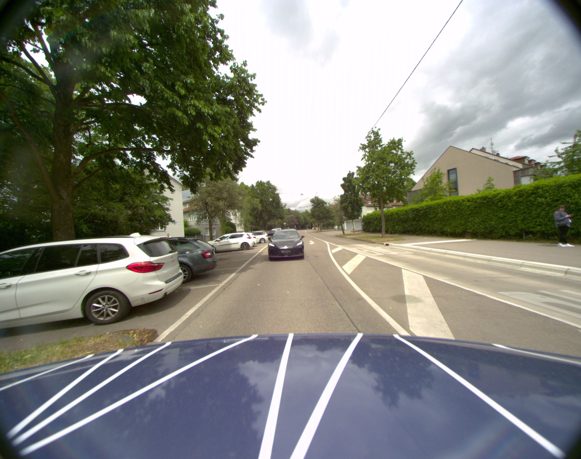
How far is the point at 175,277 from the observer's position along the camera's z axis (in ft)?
16.1

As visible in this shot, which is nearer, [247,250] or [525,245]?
[525,245]

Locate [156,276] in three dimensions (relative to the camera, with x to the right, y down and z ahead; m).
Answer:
(-2.73, 0.90, 4.12)

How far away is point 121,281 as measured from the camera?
145 inches

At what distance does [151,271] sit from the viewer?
3.99 metres

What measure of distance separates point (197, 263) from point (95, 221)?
40.4 feet

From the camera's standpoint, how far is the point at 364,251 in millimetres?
12706

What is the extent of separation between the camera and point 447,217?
1560 centimetres

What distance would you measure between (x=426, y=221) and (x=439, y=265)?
1205 cm

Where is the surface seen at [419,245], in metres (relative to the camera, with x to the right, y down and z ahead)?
(8.19, 0.87, 13.08)

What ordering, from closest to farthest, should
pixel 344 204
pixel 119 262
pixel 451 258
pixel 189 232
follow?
pixel 119 262, pixel 451 258, pixel 344 204, pixel 189 232

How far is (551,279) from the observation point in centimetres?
550

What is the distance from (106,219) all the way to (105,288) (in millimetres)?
13117

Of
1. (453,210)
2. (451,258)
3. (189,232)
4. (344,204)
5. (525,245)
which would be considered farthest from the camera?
(189,232)

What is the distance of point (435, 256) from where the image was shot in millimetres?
9901

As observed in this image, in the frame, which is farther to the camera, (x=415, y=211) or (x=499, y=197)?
(x=415, y=211)

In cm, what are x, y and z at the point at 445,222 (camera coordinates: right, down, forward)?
(1193, -69, 1582)

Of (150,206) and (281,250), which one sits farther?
(150,206)

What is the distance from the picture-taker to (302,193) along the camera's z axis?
33231 mm

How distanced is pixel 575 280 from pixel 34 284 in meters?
11.6

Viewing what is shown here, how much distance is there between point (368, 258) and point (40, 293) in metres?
10.4

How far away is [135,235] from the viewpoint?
17289mm

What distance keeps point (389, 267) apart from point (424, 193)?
2110 centimetres
